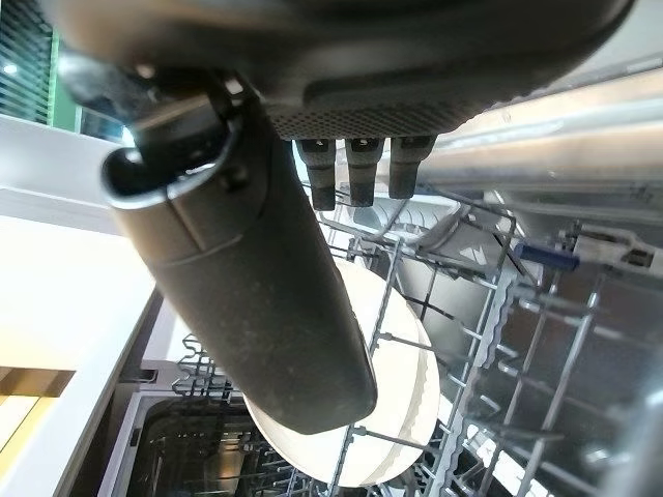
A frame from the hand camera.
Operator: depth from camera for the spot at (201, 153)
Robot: 49 mm.
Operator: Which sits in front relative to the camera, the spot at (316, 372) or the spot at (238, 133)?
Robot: The spot at (238, 133).
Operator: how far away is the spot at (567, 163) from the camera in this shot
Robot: 181 mm.
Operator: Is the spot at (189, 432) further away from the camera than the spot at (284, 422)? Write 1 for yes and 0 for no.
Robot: 1
